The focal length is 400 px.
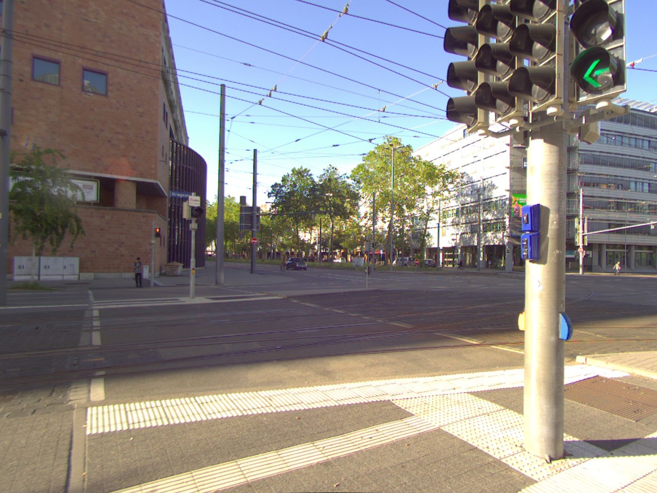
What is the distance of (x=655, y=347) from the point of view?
21.6 ft

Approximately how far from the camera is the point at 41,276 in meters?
24.5

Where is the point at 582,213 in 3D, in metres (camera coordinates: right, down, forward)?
(35.74, -4.44, 56.31)

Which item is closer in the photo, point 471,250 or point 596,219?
point 596,219

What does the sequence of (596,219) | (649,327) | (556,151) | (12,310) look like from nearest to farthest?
(556,151), (649,327), (12,310), (596,219)

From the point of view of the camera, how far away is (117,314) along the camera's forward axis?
9.87 m

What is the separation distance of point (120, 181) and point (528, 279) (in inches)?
1153

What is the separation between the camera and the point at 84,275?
2566 cm

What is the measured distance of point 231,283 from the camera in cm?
2418

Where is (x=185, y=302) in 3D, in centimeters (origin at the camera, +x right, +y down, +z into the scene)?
(-421, 160, 1201)

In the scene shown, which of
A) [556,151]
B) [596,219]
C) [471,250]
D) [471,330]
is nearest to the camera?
[556,151]

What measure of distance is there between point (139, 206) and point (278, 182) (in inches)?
1301

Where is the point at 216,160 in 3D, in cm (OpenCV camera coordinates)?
(-675, -496, 2443)

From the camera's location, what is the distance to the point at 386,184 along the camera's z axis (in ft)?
202

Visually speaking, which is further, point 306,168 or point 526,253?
point 306,168

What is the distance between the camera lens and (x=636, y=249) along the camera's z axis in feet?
212

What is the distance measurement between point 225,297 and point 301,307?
11.1 feet

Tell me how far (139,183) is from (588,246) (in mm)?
63106

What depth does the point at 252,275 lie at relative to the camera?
32.4 meters

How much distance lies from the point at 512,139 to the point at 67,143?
2909 cm

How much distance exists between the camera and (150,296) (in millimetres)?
14688

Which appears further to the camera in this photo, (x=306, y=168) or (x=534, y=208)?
(x=306, y=168)

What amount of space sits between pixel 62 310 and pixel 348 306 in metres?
7.43
